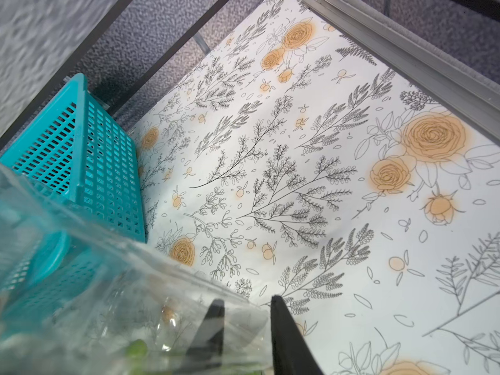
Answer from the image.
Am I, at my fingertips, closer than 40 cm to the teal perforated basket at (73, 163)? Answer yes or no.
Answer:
yes
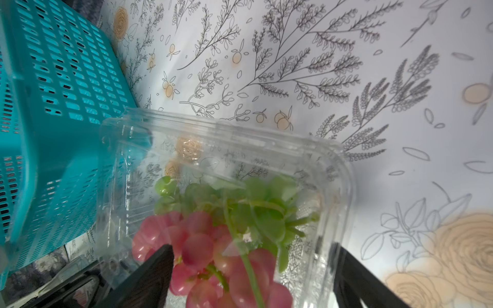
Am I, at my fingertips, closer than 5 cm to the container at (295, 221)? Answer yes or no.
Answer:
yes
